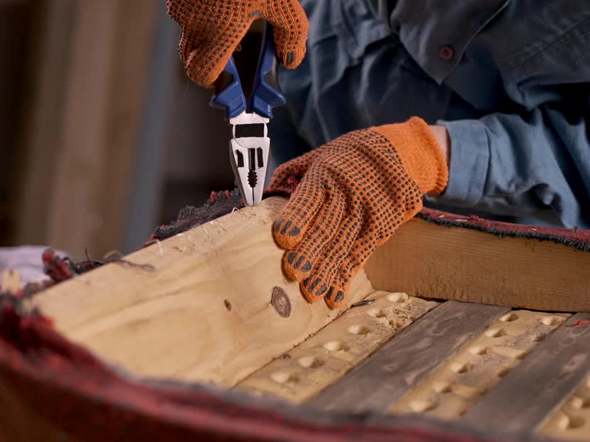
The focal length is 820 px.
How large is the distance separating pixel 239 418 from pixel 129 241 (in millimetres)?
2093

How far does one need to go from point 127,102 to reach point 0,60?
499mm

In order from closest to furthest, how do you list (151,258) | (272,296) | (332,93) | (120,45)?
(151,258)
(272,296)
(332,93)
(120,45)

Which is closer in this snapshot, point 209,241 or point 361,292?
point 209,241

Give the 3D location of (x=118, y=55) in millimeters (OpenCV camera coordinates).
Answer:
(-505, -473, 2308)

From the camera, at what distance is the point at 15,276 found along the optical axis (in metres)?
0.54

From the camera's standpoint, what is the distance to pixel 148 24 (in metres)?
2.30

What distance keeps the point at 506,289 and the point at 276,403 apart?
0.48 meters

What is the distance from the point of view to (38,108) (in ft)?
7.83

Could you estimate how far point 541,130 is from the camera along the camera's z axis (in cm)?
105

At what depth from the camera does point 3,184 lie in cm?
256

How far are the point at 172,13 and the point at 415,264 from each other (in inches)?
14.6

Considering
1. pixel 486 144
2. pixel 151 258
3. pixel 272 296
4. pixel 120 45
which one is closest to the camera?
pixel 151 258

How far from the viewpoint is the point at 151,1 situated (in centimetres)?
228

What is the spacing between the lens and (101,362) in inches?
18.8

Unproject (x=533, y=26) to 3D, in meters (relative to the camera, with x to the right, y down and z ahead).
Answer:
(0.29, -0.23, 1.00)

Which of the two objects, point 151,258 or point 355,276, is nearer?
point 151,258

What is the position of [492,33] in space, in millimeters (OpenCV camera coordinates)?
(246, -234, 1034)

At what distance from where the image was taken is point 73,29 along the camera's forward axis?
2284 mm

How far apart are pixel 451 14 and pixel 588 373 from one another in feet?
1.68

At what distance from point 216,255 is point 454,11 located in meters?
0.51

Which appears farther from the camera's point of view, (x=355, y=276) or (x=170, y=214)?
(x=170, y=214)

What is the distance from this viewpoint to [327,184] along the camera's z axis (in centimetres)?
82
